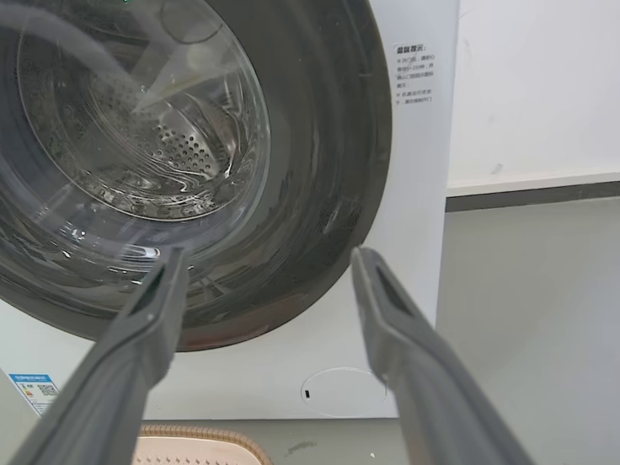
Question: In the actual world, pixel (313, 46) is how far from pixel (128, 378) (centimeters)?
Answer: From pixel (313, 46) to pixel (128, 378) it is 28.7 centimeters.

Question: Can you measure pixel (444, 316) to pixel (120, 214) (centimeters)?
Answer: The vector from pixel (444, 316) to pixel (120, 214) has a length of 61.4 centimeters.

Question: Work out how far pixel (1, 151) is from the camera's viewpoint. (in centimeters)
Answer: The z-distance from the camera to pixel (1, 151) is 39.6 centimeters.

